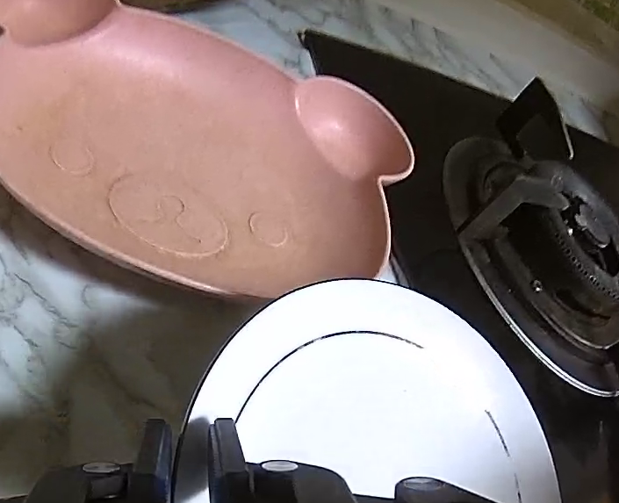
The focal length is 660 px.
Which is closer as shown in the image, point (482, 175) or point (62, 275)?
point (62, 275)

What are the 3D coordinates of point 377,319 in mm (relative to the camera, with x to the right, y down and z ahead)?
(22, 22, 212)

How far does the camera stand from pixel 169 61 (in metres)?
0.324

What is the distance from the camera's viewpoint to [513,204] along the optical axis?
0.361m

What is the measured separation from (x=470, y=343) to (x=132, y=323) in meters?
0.127

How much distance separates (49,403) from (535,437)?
0.172 m

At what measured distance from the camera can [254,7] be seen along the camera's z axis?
1.442ft

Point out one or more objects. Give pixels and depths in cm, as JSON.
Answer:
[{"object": "pink bear-shaped plate", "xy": [189, 168], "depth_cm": 30.6}, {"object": "black gas stove", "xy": [549, 238], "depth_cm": 38.8}, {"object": "white plate", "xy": [373, 396], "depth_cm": 20.4}]

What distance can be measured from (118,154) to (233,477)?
0.209 m

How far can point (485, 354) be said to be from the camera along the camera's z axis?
227mm

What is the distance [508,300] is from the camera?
14.78 inches

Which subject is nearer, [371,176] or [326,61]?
[371,176]

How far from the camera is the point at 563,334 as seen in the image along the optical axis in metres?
0.379

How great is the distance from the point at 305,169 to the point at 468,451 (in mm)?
178

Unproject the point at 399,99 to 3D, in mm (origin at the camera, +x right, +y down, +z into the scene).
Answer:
(66, -107, 459)

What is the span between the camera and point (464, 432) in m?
0.216

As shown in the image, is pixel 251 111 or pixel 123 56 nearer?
pixel 123 56

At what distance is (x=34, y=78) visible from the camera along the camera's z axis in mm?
273
